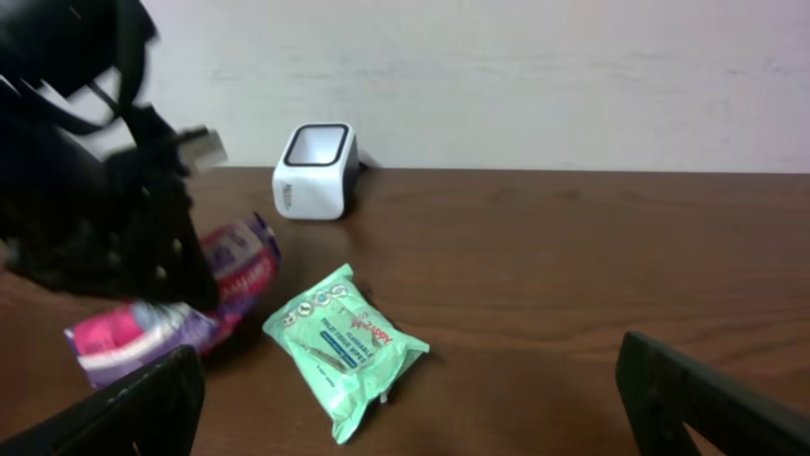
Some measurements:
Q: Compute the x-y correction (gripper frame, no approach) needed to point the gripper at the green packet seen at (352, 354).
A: You'd move 0.034m left and 0.123m down.
